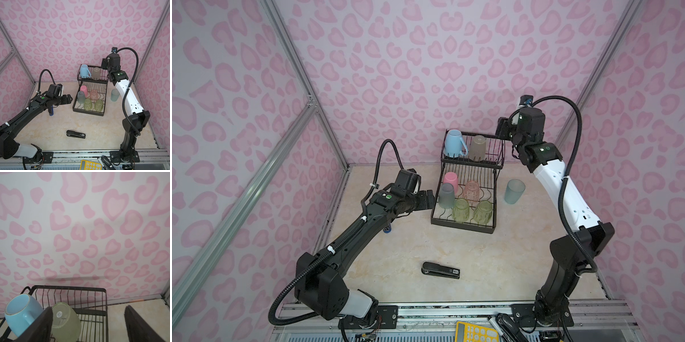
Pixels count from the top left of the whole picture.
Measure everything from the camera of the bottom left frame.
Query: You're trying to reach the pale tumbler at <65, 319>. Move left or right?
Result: left
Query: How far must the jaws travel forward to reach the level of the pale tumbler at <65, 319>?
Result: approx. 2.8 in
